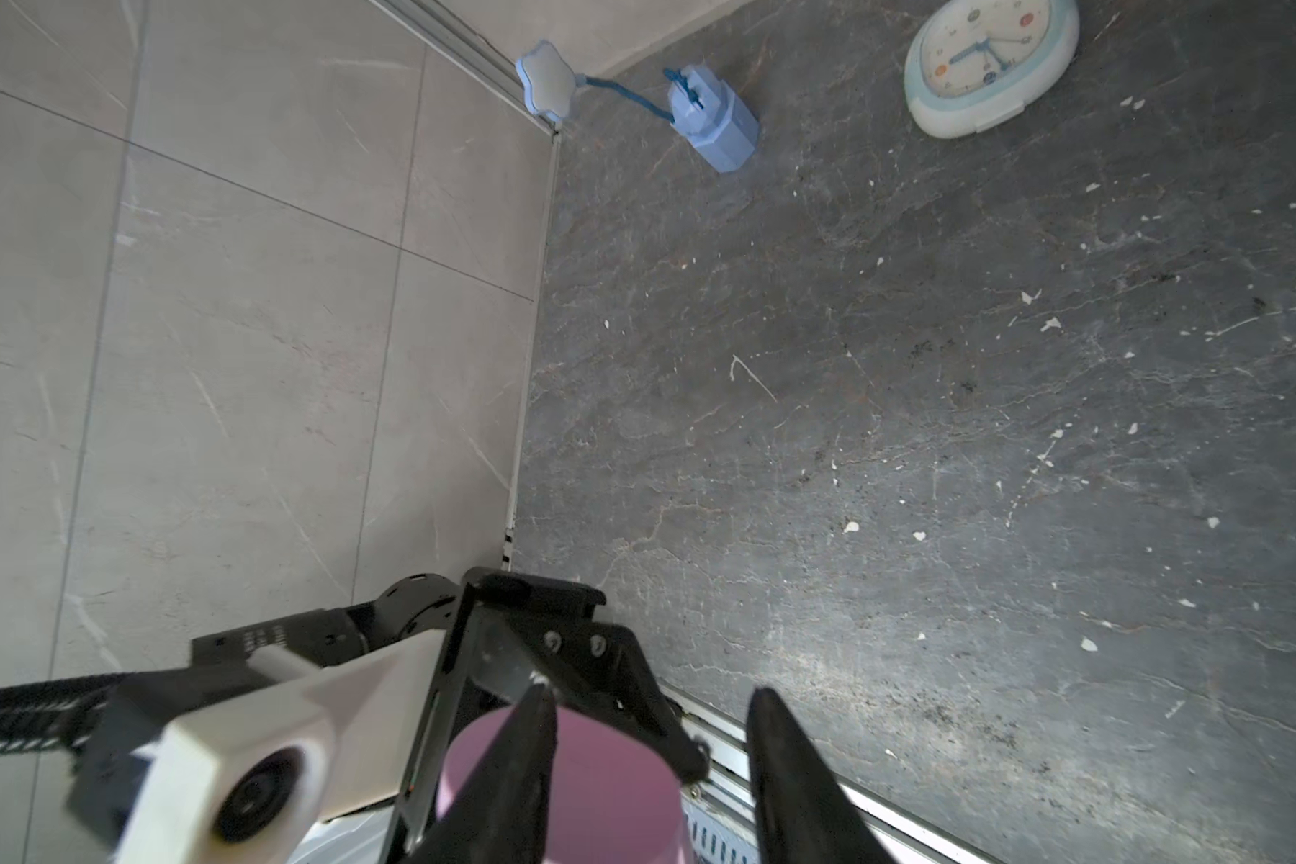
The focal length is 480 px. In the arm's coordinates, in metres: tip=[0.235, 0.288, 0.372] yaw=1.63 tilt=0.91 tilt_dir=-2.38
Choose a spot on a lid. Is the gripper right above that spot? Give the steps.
Lid: at (612, 778)
Spot straight below the gripper: (950, 574)
Gap right in the picture ≈ -0.019 m
Gap up in the picture ≈ -0.021 m
Picture right, in the arm's axes = (cos(yaw), sin(yaw)) = (cos(1.63), sin(1.63)) = (-0.059, 0.998)
Picture up, in the arm's axes = (-sin(yaw), cos(yaw)) = (-0.998, -0.059)
Move = gap right * picture right + gap up * picture up = -0.019 * (-0.059, 0.998) + (-0.021) * (-0.998, -0.059) = (0.022, -0.018) m
Goal = tip + move = (0.235, 0.288) + (0.022, -0.018) = (0.257, 0.270) m
Distance to move = sqrt(0.022^2 + (-0.018)^2) = 0.028 m
Lined up (within 0.02 m)? 0.028 >= 0.02, so no
